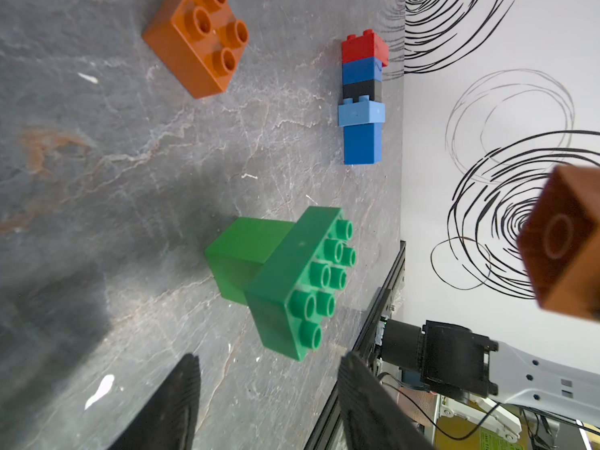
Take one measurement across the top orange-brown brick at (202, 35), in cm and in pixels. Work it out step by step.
Real span ≈ 3.6 cm
Edge pixels: (167, 66), (231, 11)
Span in the image = sqrt((231 - 167)^2 + (66 - 11)^2) = 84 px
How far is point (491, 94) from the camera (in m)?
0.530
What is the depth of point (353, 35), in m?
0.270
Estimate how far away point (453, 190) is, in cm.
60.2
